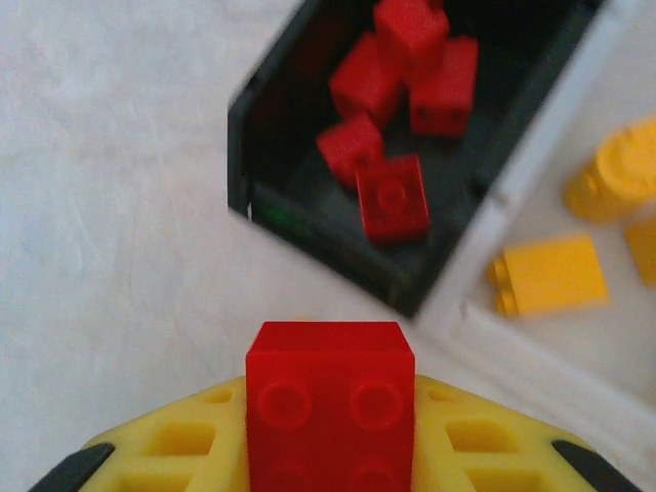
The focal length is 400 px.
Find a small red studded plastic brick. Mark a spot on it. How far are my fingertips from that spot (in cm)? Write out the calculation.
Where the fingertips would meet: at (329, 399), depth ≈ 9.3 cm
Small red studded plastic brick: at (330, 384), depth ≈ 7.2 cm
Ahead = object depth - fingertip depth = 7.2 - 9.3 = -2.1 cm
Right of the fingertips ≈ 0.0 cm
Down from the fingertips ≈ -1.0 cm
Total distance = sqrt(ahead^2 + right^2 + down^2) = sqrt((-2.1)^2 + 0.0^2 + (-1.0)^2) = 2.3 cm
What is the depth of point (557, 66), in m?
0.157
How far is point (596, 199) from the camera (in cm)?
18.7
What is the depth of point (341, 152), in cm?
21.7
